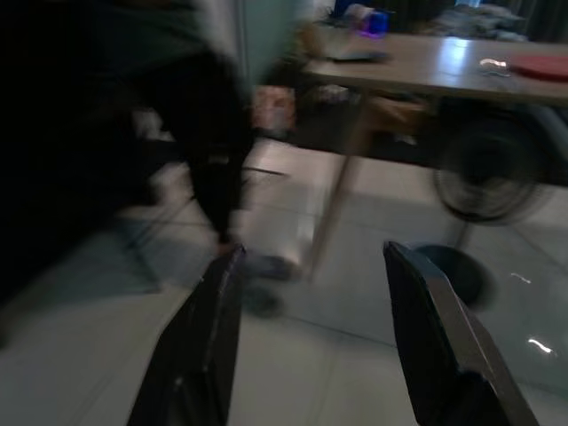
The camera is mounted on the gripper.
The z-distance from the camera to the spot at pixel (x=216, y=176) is 1.05m.
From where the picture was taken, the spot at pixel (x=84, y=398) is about 0.90m away.
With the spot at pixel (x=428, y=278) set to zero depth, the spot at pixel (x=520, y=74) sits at 0.78m.
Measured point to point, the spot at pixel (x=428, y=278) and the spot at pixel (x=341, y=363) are 0.97m apart.
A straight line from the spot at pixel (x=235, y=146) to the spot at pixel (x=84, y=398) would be 0.76m long.
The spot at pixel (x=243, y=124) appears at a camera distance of 1.06m.
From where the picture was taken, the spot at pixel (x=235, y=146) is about 1.06m away.
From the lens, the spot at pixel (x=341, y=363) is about 0.97m away.
